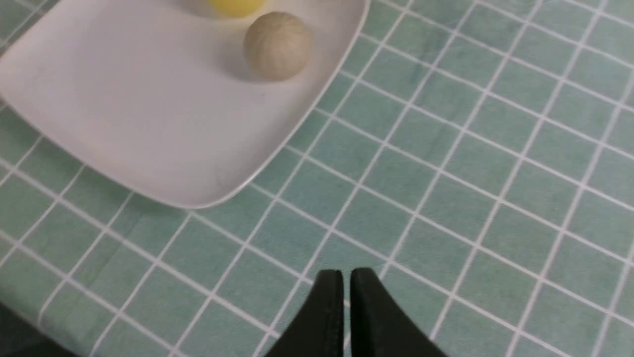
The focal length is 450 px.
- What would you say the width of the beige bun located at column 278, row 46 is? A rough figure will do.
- About 2 in.
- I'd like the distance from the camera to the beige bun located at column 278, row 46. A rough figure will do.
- About 13 in.
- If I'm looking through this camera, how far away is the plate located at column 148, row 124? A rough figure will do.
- About 14 in.
